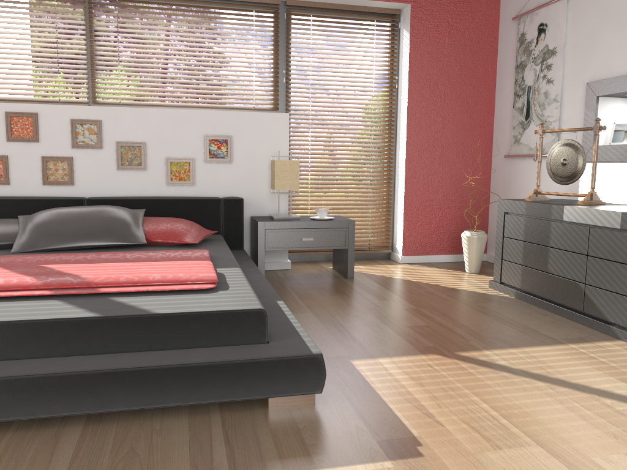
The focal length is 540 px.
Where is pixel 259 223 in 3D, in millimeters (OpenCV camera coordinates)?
(-367, -78, 3719)

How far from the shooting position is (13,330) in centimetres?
170

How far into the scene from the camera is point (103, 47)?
402 cm

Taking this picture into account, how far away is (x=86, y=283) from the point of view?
82.0 inches

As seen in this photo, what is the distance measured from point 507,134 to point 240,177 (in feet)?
7.23

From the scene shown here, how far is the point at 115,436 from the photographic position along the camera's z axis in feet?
5.30

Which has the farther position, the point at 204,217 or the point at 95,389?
the point at 204,217

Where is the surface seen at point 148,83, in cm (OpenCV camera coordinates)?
(-125, -115, 412)

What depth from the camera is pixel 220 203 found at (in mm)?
3891

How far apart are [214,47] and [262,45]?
38 cm

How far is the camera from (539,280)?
3202 mm

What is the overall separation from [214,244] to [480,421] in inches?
82.6

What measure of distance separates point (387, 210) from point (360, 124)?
0.77 meters

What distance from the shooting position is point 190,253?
2801 mm

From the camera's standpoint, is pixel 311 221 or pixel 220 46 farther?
pixel 220 46

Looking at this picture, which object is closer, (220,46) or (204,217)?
(204,217)

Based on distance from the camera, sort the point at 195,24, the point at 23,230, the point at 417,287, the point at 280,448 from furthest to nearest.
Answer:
1. the point at 195,24
2. the point at 417,287
3. the point at 23,230
4. the point at 280,448

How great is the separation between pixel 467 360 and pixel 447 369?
16 cm

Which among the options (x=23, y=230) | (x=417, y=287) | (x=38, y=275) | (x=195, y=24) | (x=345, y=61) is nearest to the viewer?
(x=38, y=275)

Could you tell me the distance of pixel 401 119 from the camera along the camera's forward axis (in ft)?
14.9

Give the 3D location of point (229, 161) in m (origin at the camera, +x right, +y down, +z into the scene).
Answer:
(-0.62, -0.55, 4.05)

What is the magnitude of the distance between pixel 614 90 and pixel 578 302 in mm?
1386

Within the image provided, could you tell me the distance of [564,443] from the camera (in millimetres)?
1609
